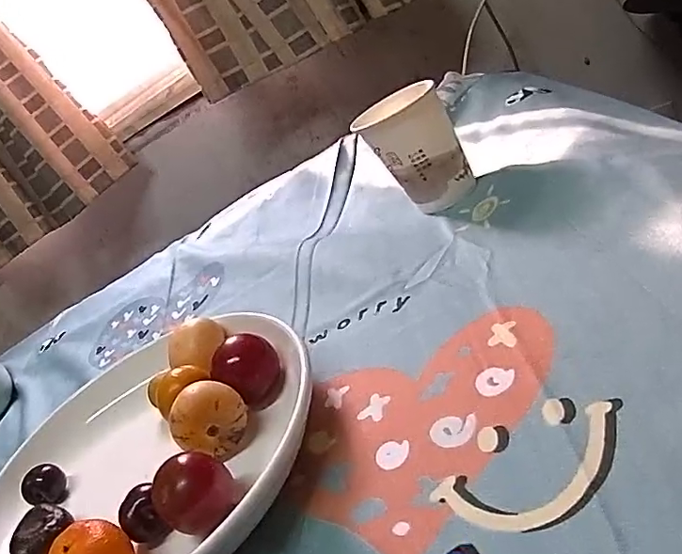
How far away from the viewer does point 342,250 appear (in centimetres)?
43.5

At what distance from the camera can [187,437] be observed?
284mm

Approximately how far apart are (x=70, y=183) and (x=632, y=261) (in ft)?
3.321

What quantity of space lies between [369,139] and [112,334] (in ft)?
1.120

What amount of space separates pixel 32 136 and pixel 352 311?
0.886 m

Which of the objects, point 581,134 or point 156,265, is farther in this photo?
point 156,265

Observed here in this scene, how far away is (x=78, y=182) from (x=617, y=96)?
113.6 cm

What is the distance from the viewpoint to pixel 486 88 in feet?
1.947

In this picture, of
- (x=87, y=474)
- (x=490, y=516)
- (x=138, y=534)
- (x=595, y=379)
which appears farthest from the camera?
(x=87, y=474)

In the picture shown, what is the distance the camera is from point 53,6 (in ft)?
3.198

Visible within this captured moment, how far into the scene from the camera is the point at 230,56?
98.2cm

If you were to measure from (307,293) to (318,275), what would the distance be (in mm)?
17

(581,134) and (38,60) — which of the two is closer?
(581,134)

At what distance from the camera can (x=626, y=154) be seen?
336 mm

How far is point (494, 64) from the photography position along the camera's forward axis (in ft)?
3.530

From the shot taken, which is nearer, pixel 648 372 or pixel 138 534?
pixel 648 372

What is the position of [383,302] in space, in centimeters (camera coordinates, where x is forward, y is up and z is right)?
(36.0, -1.5, 2.6)

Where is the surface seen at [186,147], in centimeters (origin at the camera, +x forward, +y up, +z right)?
(113.1, 27.1, -30.0)

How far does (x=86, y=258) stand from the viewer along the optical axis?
47.11 inches

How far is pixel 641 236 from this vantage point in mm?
272

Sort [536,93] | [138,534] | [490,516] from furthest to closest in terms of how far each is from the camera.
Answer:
[536,93]
[138,534]
[490,516]

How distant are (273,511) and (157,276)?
42.6 cm

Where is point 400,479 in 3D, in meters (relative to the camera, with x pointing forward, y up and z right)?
(0.234, -0.084, 0.027)
